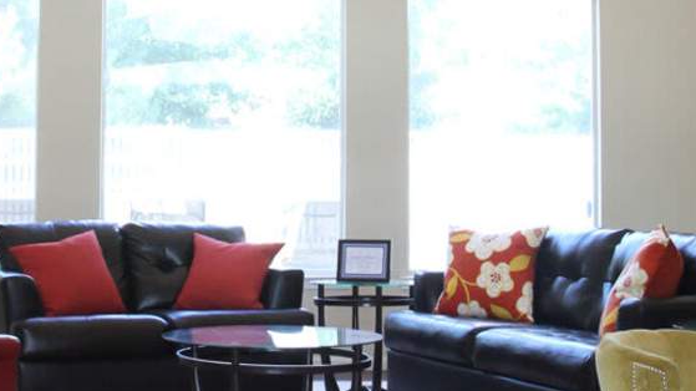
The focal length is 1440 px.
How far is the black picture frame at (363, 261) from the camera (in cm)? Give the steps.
Edges: (336, 261), (391, 261)
Actual span ≈ 26.6 cm
Span in the image = 391 − 336 = 55 px
Depth = focal length × actual span / span in the image = 1440 × 26.6 / 55 = 696.4 cm
